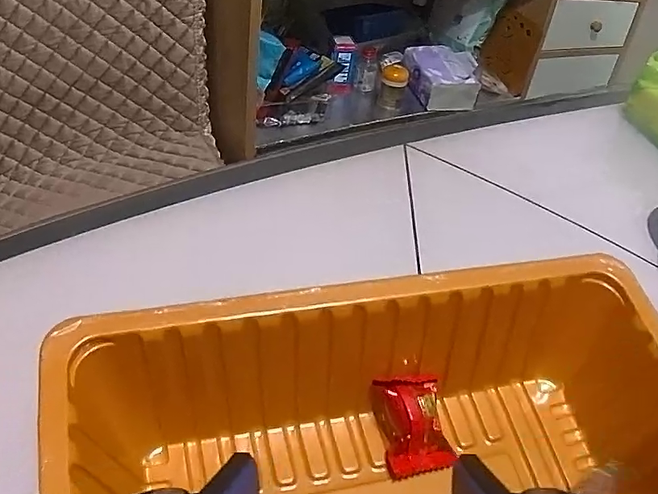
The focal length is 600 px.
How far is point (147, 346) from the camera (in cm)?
22.9
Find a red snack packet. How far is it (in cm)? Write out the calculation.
Location: (406, 404)
Edges: (400, 378), (423, 471)
Apparent size = √((423 − 400)² + (471 − 378)²) = 96 px
Physical size ≈ 4.5 cm
Distance = focal length × physical size ÷ apparent size = 600 × 4.5 ÷ 96 = 28.1 cm
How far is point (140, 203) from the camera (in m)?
0.367
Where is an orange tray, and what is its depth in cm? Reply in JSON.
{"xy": [558, 374], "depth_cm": 31.1}
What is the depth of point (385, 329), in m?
0.260
